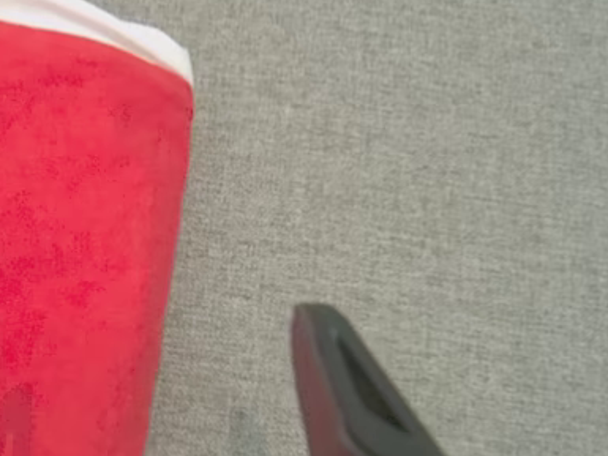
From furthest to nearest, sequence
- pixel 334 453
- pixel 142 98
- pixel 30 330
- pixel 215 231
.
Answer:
pixel 215 231, pixel 142 98, pixel 30 330, pixel 334 453

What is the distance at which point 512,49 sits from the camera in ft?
0.796

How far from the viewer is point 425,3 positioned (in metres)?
0.242

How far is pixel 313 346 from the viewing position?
4.00 inches

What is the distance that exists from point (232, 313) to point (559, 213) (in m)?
0.092

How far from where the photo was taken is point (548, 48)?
0.246m

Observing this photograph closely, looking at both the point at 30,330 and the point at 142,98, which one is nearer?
the point at 30,330

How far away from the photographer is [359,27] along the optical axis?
0.233 m

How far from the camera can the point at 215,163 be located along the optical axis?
20.7 centimetres

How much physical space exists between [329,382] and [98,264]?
75mm

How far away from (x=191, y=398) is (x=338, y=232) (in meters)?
0.058

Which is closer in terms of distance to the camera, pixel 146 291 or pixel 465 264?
pixel 146 291

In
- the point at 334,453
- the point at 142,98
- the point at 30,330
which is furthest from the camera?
the point at 142,98

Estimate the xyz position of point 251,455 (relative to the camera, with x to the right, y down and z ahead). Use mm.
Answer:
(-12, 54, 185)

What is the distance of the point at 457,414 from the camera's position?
20.1 centimetres

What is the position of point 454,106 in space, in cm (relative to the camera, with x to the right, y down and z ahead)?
(3.9, -3.3, 23.0)

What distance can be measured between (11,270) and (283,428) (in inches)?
3.07

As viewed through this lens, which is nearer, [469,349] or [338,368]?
[338,368]

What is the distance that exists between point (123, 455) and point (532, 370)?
0.109m

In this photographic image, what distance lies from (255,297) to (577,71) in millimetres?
116

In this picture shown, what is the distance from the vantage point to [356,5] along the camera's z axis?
236 millimetres

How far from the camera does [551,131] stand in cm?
23.5

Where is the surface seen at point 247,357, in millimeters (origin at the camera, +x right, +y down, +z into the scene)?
(-14, 32, 192)
